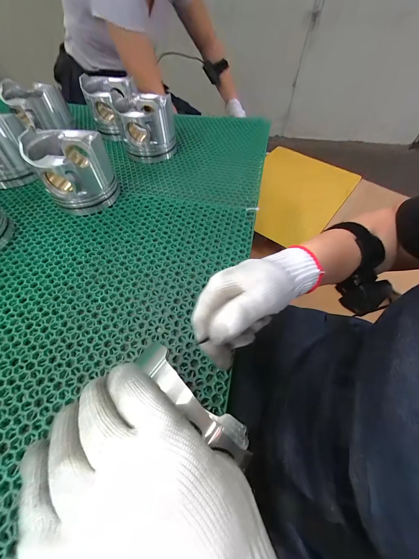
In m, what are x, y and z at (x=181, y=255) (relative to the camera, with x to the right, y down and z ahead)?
(-0.042, -0.036, 0.339)

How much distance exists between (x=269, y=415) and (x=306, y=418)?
0.115 m

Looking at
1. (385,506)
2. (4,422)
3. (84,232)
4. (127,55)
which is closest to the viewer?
(385,506)

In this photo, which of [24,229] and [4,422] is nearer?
[4,422]

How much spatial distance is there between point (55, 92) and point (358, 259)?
0.633 m

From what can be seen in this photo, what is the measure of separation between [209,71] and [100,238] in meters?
0.893

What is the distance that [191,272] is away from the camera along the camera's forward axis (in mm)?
322

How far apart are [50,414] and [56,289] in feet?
0.498

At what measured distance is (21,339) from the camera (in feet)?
0.886

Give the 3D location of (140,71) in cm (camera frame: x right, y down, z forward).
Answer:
(-20.4, -61.5, 67.0)

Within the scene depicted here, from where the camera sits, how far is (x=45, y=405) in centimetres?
23.3

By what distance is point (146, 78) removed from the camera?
69.3cm

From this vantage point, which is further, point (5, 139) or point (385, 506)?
point (5, 139)

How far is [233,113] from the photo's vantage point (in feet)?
3.347

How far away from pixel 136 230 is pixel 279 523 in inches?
18.70

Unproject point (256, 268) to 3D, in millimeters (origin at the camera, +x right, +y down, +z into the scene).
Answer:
(40, -10, 195)

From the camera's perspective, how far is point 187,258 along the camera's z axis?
0.335 meters

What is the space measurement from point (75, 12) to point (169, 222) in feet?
2.364

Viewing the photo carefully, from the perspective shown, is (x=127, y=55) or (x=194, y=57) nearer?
(x=127, y=55)

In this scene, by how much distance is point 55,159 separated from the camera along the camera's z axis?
0.325 meters

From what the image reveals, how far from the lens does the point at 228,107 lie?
0.989 metres

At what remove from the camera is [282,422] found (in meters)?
0.352

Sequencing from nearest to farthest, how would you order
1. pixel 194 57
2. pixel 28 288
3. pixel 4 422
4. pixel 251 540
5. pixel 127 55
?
1. pixel 251 540
2. pixel 4 422
3. pixel 28 288
4. pixel 127 55
5. pixel 194 57
